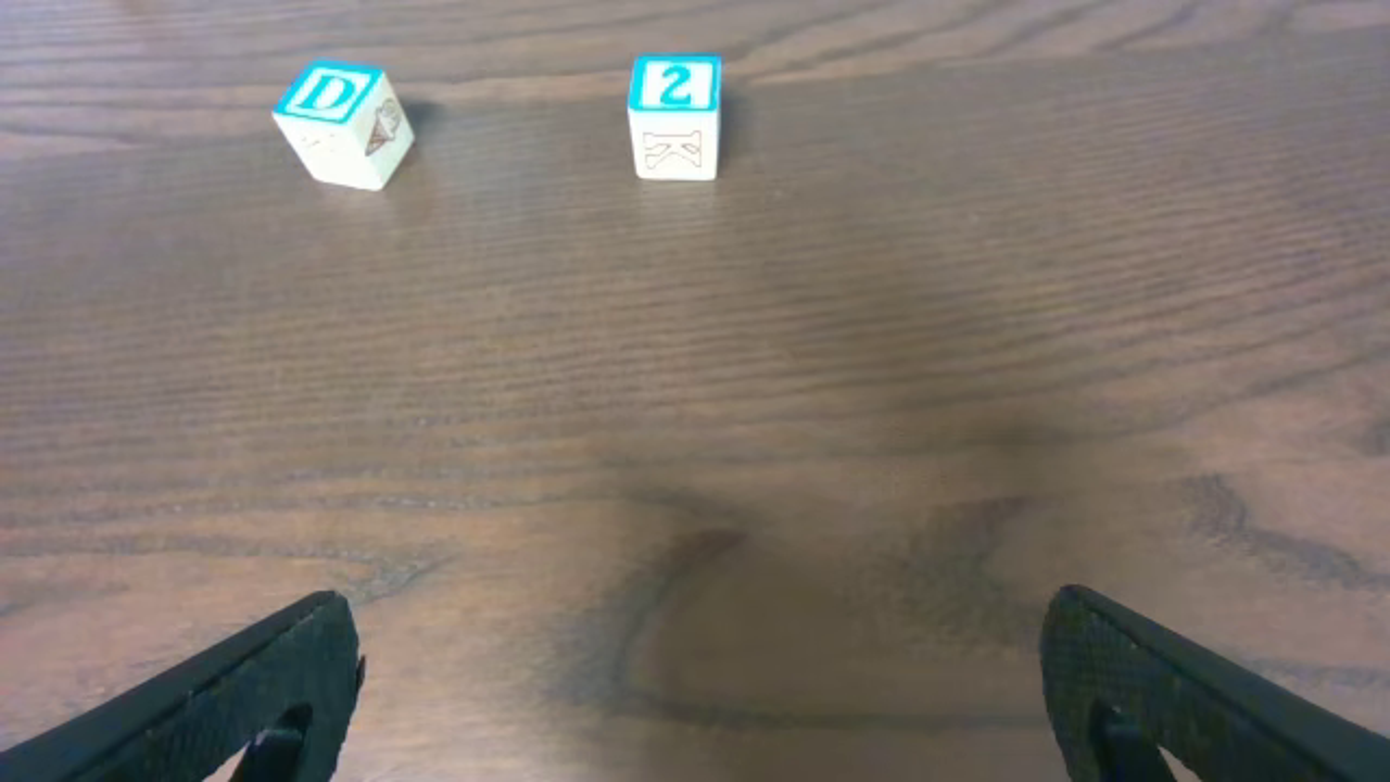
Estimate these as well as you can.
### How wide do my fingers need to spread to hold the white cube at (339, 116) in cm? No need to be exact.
4 centimetres

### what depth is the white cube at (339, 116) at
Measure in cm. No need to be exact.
24 centimetres

